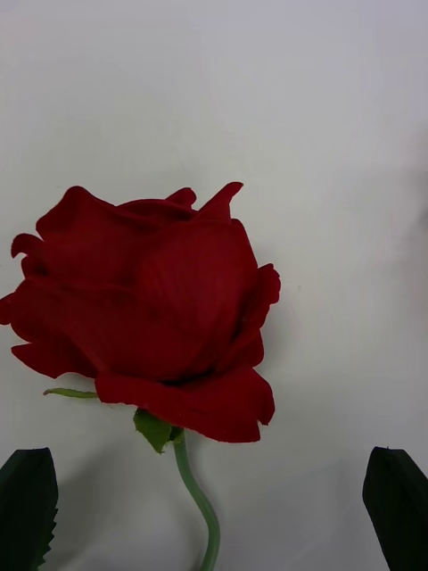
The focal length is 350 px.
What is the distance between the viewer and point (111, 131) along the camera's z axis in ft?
0.550

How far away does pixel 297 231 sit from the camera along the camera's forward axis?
17.5 cm

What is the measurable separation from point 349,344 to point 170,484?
0.100 metres

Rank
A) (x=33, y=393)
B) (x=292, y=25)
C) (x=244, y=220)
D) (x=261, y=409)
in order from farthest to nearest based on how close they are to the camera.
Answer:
(x=292, y=25), (x=244, y=220), (x=33, y=393), (x=261, y=409)

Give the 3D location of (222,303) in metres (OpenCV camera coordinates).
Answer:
(0.003, 0.005, 0.104)

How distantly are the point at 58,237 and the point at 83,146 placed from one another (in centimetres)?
8.0

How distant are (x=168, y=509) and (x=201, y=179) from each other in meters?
0.145

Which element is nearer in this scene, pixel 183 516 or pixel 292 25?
pixel 183 516

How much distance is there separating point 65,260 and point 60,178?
0.074 meters

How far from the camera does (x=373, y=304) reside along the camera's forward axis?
0.571 feet

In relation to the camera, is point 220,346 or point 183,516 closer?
point 220,346

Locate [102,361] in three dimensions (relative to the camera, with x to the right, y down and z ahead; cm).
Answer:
(-3.3, 2.3, 10.6)

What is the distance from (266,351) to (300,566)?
87 millimetres

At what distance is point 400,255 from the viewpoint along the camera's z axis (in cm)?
18.4

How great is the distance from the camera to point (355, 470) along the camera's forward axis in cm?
15.3

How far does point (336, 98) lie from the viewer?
0.655ft

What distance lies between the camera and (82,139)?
164mm

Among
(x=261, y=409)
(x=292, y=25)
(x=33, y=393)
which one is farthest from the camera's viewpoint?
(x=292, y=25)

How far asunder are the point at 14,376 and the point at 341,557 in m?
0.153

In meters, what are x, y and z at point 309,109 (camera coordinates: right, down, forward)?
(0.055, -0.099, 0.194)

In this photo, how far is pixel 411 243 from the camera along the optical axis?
0.613 ft

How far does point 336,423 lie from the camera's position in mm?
157

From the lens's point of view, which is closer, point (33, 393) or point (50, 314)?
point (50, 314)
